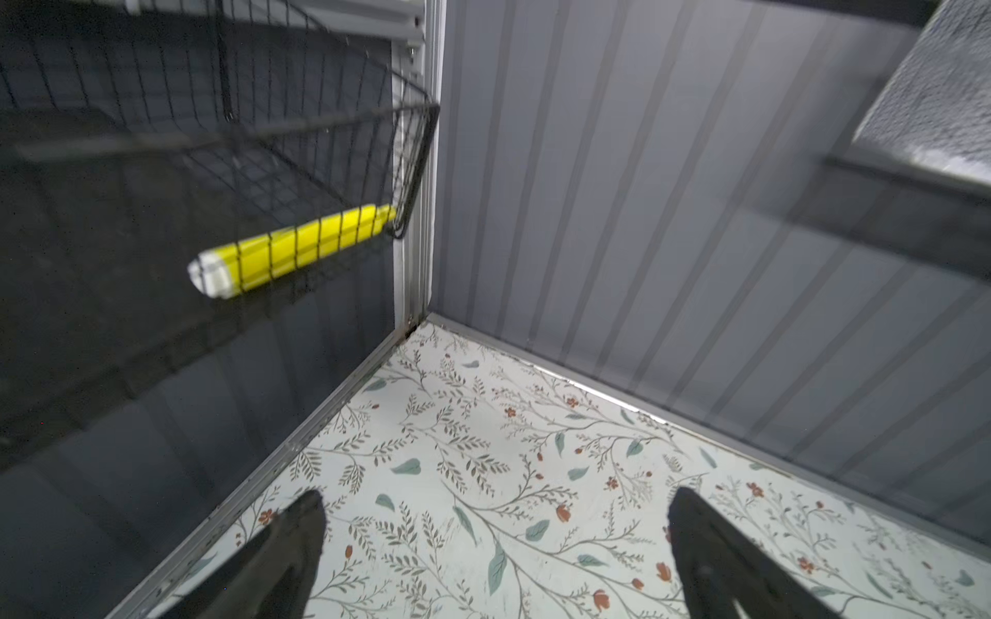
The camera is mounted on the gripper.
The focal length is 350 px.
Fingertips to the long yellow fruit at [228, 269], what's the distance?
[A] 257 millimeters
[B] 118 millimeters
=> [B]
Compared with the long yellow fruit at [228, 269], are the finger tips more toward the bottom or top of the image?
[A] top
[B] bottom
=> [B]
